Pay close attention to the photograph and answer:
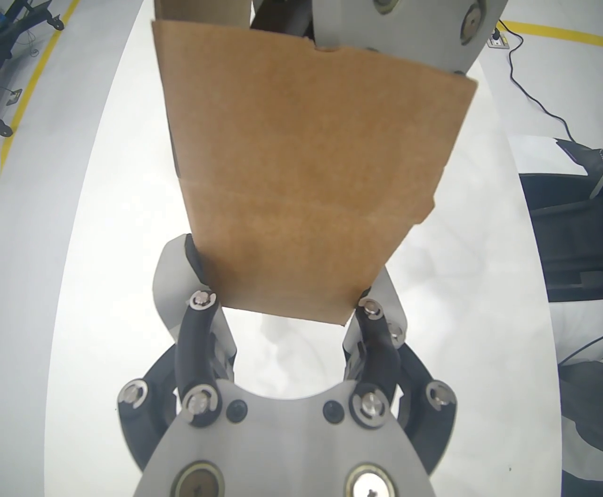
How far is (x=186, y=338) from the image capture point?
0.077 metres

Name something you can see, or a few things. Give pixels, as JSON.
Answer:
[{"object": "brown cardboard carton", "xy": [306, 164]}]

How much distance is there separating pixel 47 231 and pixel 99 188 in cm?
121.6

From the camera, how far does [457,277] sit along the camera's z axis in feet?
0.809

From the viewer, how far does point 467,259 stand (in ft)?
0.823

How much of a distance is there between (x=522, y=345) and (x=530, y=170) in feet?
1.791

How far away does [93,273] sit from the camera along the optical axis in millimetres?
267

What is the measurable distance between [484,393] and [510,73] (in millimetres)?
1534

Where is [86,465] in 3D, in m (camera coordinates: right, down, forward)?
(-0.221, 0.233, 0.216)

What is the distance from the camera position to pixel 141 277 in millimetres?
263

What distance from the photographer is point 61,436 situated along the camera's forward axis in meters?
0.223

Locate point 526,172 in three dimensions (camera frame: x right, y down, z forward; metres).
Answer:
(0.591, -0.201, 0.516)

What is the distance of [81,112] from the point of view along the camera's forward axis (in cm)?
120.7

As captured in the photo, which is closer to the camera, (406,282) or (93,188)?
(406,282)

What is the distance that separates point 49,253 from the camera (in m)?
1.026

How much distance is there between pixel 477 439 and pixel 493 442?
0.72 inches

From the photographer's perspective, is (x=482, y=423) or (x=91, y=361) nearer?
(x=482, y=423)
